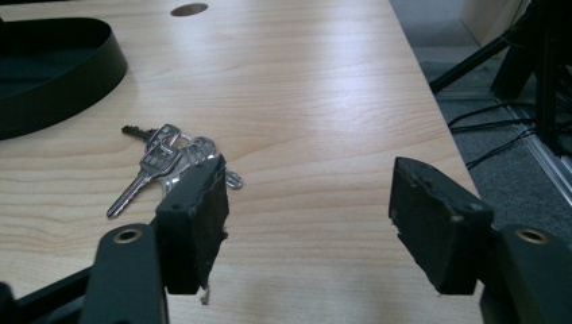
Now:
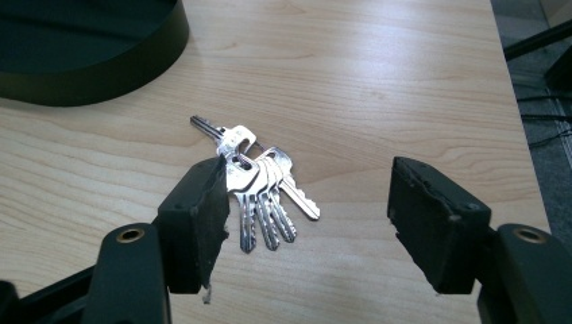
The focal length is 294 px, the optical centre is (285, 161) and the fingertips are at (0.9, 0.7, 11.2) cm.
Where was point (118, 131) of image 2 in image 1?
[50, 151]
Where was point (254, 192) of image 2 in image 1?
[176, 174]
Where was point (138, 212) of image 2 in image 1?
[62, 213]
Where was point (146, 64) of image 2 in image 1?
[80, 91]
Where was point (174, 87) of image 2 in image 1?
[109, 108]
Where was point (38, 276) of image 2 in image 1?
out of view
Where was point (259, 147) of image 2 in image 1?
[185, 139]
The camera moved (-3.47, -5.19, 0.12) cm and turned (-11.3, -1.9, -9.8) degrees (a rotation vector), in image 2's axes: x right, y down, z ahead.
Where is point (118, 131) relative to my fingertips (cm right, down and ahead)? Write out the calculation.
In image 1: (50, 151)
Lens distortion: small
Without the rotation = (50, 151) rotated by (11.3, 1.9, 9.8) degrees = (67, 53)
Disparity in y = 53 - 131 = -78 px
Pixels from centre = 53 - 161 = -108 px
Depth = (focal length * move down - pixels from centre * move ahead) / disparity = (294 * (-5.19) - (-108) * 0.12) / (-78) = (-1525.86 - (-12.96)) / (-78) = -1512.9 / (-78) = 19.4 cm
Right of the camera = (x - centre x) * depth / focal length = (118 - 285) * 19.4 / 294 = -11.0 cm
Down from the camera = (y - centre y) * depth / focal length = (131 - 161) * 19.4 / 294 = -2.0 cm
Offset = (right, down, depth) - fingertips = (-11.0, -2.0, 19.4) - (0.9, 0.7, 11.2) = (-11.9, -2.7, 8.2) cm
Is that point where the fingertips would close? no
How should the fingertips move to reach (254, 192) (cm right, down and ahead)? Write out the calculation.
In image 1: (176, 174)
Lens distortion: small
Without the rotation = (176, 174) rotated by (11.3, 1.9, 9.8) degrees = (190, 98)
Disparity in y = 98 - 192 = -94 px
Pixels from centre = 98 - 161 = -63 px
Depth = (focal length * move down - pixels from centre * move ahead) / disparity = (294 * (-5.19) - (-63) * 0.12) / (-94) = (-1525.86 - (-7.56)) / (-94) = -1518.3 / (-94) = 16.2 cm
Right of the camera = (x - centre x) * depth / focal length = (254 - 285) * 16.2 / 294 = -1.7 cm
Down from the camera = (y - centre y) * depth / focal length = (192 - 161) * 16.2 / 294 = 1.7 cm
Offset = (right, down, depth) - fingertips = (-1.7, 1.7, 16.2) - (0.9, 0.7, 11.2) = (-2.6, 1.0, 5.0) cm
Is that point where the fingertips would close? no
